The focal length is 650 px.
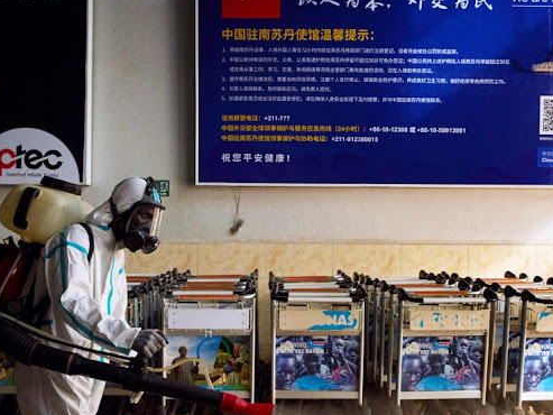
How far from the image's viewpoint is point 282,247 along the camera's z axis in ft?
17.0

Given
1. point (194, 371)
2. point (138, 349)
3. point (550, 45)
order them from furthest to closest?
point (550, 45) → point (194, 371) → point (138, 349)

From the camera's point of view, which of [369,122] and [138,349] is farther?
[369,122]

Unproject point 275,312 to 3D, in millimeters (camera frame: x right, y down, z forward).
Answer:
(-5, 583, 3598)

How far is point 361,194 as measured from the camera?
16.9 ft

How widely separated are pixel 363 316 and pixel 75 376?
5.68 ft

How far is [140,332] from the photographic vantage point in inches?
86.1

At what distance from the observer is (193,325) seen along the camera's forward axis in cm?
359

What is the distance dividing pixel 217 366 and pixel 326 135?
217cm

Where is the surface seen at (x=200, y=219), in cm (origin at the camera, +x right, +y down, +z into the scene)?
(-61, 10, 523)

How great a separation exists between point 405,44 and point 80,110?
101 inches

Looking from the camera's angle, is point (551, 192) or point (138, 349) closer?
point (138, 349)

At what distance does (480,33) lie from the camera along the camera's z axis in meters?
5.00

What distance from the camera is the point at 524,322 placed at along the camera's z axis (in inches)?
145

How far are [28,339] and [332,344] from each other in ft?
6.10

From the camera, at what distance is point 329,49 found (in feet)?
16.6

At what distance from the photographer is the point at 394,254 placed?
5.14 metres

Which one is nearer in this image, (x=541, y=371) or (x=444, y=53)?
(x=541, y=371)

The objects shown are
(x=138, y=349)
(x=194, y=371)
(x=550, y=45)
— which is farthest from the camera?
(x=550, y=45)

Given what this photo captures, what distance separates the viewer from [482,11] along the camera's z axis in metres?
5.00

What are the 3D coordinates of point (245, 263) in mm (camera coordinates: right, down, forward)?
(-250, 445, 5204)

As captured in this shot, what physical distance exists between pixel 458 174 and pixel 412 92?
2.41 feet

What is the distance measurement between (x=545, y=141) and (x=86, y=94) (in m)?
3.59
